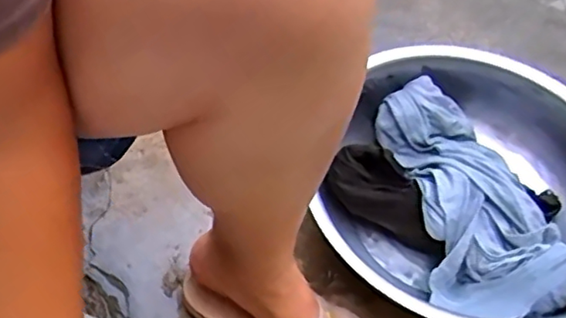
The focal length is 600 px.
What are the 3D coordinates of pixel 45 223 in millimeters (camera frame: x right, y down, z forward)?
(-123, 33, 297)

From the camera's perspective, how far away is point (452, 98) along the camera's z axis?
784 millimetres

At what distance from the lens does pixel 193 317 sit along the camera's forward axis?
2.068ft

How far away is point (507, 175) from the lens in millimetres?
715

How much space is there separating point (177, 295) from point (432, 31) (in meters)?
0.532

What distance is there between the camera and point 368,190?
712 mm

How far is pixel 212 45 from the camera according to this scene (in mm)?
253

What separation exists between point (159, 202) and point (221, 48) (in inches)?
18.73

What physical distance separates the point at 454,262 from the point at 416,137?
0.164 m

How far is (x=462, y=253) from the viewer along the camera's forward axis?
673mm

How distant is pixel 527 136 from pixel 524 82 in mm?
66

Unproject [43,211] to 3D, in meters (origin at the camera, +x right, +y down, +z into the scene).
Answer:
(-0.123, 0.027, 0.294)

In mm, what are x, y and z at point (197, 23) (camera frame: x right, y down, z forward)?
(-37, -56, 249)

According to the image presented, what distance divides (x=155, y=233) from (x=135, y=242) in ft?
0.089

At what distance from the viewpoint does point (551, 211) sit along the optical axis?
739 mm

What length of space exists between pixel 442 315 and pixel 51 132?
1.382 ft

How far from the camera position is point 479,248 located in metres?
0.666

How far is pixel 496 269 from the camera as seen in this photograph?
655 mm
